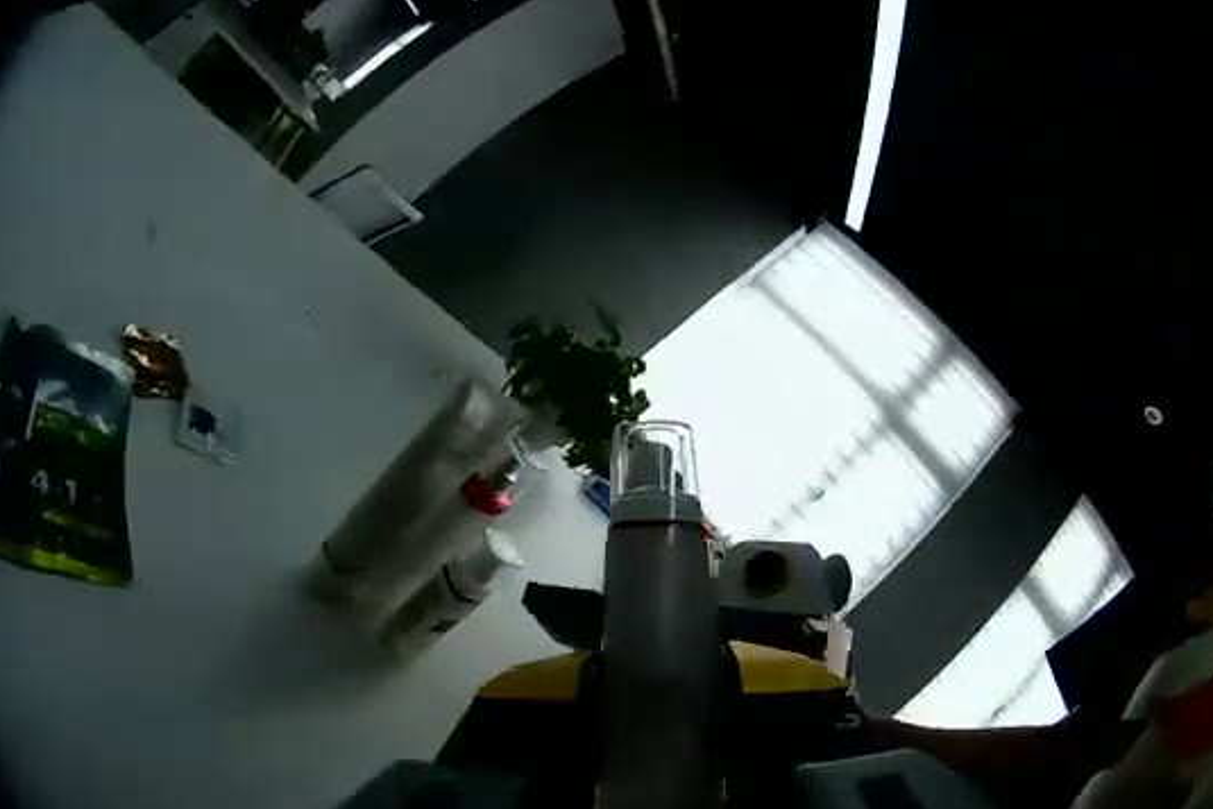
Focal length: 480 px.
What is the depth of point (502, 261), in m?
2.94
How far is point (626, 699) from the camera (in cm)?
9.6
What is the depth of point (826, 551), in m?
2.29
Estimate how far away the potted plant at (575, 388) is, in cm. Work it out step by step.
Real size ≈ 31.2 cm
Edges: (571, 329), (581, 464)
Apparent size = √((581 − 571)² + (464 − 329)²) = 135 px
Depth = focal length × real size ÷ apparent size = 480 × 31.2 ÷ 135 = 110.9 cm
